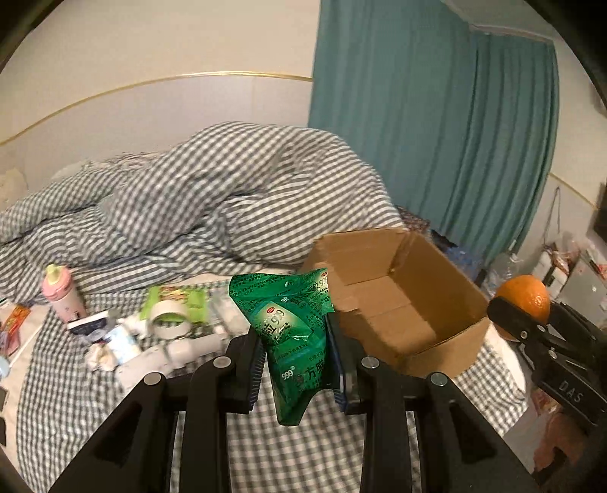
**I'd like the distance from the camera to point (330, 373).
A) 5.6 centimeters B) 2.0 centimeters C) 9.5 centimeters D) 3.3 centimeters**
C)

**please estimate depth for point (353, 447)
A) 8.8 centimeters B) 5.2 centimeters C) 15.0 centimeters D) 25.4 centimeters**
D)

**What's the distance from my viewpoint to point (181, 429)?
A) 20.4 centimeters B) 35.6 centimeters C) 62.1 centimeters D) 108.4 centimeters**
A)

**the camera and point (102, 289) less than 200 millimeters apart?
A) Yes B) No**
B)

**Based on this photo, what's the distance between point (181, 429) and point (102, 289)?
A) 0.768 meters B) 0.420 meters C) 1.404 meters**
B)

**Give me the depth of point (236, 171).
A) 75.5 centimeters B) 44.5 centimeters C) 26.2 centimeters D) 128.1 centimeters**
B)

